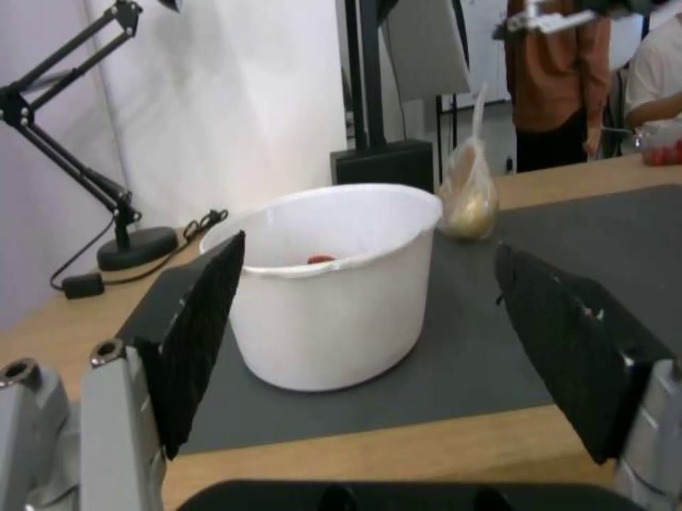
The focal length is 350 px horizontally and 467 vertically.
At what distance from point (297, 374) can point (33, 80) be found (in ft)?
2.16

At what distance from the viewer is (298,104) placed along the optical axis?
0.80 metres

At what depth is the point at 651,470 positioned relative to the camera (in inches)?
2.88

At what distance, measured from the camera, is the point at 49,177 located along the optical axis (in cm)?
74.8

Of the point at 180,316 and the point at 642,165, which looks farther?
the point at 642,165

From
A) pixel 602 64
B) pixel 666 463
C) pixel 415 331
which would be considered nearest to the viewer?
pixel 666 463

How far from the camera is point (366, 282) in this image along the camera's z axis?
0.823 feet

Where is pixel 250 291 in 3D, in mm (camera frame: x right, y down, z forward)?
(-68, 19, 260)

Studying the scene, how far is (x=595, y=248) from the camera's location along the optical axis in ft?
1.44

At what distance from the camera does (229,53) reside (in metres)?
0.77

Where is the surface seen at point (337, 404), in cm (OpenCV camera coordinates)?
(-0.3, 9.0, 27.9)

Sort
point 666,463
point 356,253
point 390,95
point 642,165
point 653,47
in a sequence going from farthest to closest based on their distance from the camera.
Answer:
point 390,95 → point 653,47 → point 642,165 → point 356,253 → point 666,463

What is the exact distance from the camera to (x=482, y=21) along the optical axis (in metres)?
2.63

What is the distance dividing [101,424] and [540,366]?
4.50 inches

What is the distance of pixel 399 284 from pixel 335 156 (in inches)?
18.96

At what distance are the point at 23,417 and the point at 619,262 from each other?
20.18 inches

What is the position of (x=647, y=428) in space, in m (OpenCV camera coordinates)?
(0.066, 0.028, 0.074)

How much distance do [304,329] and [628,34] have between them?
3767 mm

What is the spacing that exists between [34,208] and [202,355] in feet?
2.99

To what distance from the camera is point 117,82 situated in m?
0.77

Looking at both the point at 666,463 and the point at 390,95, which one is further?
the point at 390,95

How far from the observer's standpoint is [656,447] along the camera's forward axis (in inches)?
2.84

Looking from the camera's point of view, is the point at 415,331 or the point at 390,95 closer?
the point at 415,331
